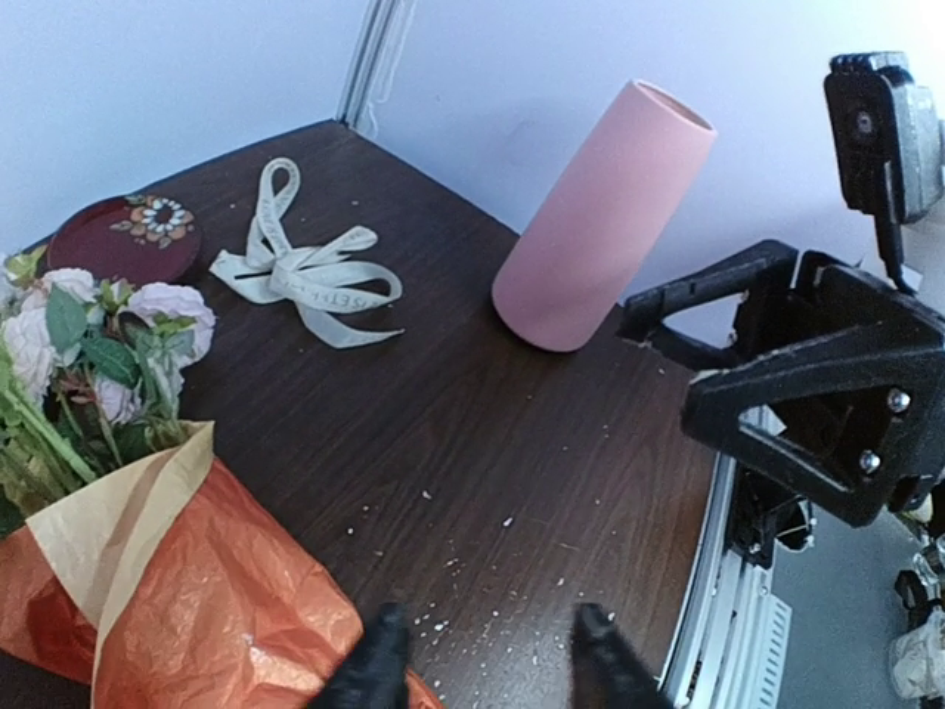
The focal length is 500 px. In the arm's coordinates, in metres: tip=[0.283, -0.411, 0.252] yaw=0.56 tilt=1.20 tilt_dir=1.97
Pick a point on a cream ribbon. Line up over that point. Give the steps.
Cream ribbon: at (313, 276)
Going straight down, the gripper lands at: (348, 695)
Error right in the picture ≈ -0.093 m
Error up in the picture ≈ 0.337 m
Picture right, in the arm's axes = (cos(yaw), sin(yaw)) = (cos(0.56), sin(0.56)) = (0.847, 0.531)
Picture up, in the arm's axes = (-sin(yaw), cos(yaw)) = (-0.531, 0.847)
Move = error right · picture right + error up · picture up = -0.093 · (0.847, 0.531) + 0.337 · (-0.531, 0.847) = (-0.258, 0.236) m
New position = tip + move = (0.283, -0.411) + (-0.258, 0.236) = (0.025, -0.175) m
Distance to move = √((-0.258)² + 0.236²) = 0.350 m
Already lined up (within 0.02 m)? 0.350 ≥ 0.02, so no
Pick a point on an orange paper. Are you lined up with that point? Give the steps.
Orange paper: at (155, 587)
Going straight down, the gripper lands at: (348, 695)
Error right in the picture ≈ -0.103 m
Error up in the picture ≈ 0.020 m
Picture right, in the arm's axes = (cos(yaw), sin(yaw)) = (cos(0.56), sin(0.56)) = (0.847, 0.531)
Picture up, in the arm's axes = (-sin(yaw), cos(yaw)) = (-0.531, 0.847)
Move = error right · picture right + error up · picture up = -0.103 · (0.847, 0.531) + 0.020 · (-0.531, 0.847) = (-0.098, -0.038) m
New position = tip + move = (0.283, -0.411) + (-0.098, -0.038) = (0.185, -0.449) m
Distance to move = √((-0.098)² + (-0.038)²) = 0.105 m
Lined up (within 0.02 m)? 0.105 ≥ 0.02, so no
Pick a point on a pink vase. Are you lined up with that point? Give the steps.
Pink vase: at (612, 203)
Going straight down, the gripper lands at: (348, 695)
Error right in the picture ≈ 0.129 m
Error up in the picture ≈ 0.347 m
Picture right, in the arm's axes = (cos(yaw), sin(yaw)) = (cos(0.56), sin(0.56)) = (0.847, 0.531)
Picture up, in the arm's axes = (-sin(yaw), cos(yaw)) = (-0.531, 0.847)
Move = error right · picture right + error up · picture up = 0.129 · (0.847, 0.531) + 0.347 · (-0.531, 0.847) = (-0.075, 0.362) m
New position = tip + move = (0.283, -0.411) + (-0.075, 0.362) = (0.208, -0.049) m
Distance to move = √((-0.075)² + 0.362²) = 0.370 m
Lined up (within 0.02 m)? 0.370 ≥ 0.02, so no
